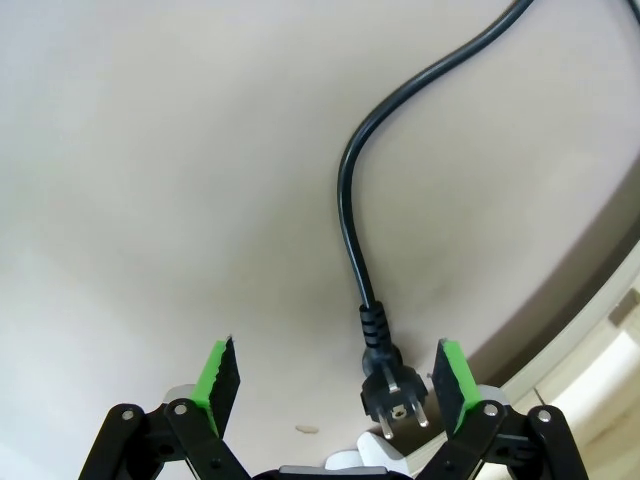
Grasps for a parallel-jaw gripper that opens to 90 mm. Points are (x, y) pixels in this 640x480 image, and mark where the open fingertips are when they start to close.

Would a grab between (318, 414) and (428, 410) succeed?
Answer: No

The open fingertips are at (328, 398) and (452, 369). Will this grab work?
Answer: Yes

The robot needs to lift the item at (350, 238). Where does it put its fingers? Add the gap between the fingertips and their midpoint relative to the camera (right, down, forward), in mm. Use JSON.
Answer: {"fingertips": [[326, 376], [449, 380]], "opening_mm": 72, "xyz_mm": [39, 73, 189]}

